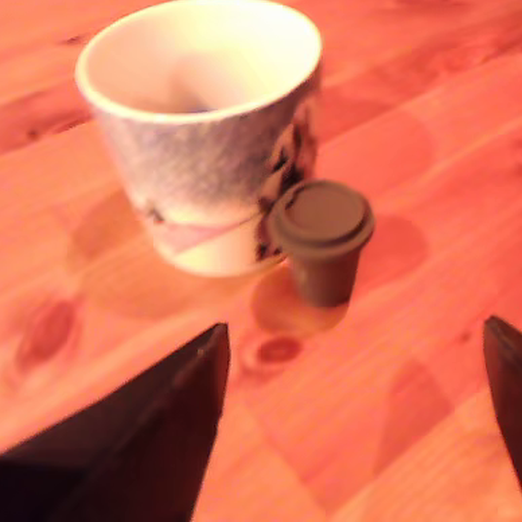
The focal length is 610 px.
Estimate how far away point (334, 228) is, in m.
0.204
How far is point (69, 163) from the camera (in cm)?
29.7
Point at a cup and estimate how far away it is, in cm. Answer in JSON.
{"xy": [198, 85], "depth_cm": 25.9}
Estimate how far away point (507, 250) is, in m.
0.250
